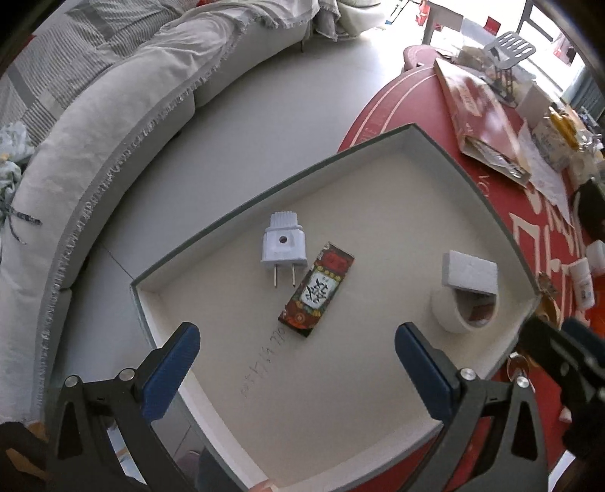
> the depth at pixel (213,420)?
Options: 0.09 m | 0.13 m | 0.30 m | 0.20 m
0.13 m
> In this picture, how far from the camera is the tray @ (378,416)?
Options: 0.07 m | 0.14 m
0.14 m
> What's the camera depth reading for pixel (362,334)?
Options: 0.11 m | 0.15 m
0.15 m
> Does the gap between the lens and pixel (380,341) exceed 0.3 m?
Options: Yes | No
No
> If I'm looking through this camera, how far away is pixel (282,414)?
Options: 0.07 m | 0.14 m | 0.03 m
0.14 m
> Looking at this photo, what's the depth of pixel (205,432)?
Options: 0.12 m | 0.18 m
0.12 m
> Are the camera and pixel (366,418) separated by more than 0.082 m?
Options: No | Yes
Yes
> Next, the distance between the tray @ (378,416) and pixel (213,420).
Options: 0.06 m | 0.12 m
0.12 m
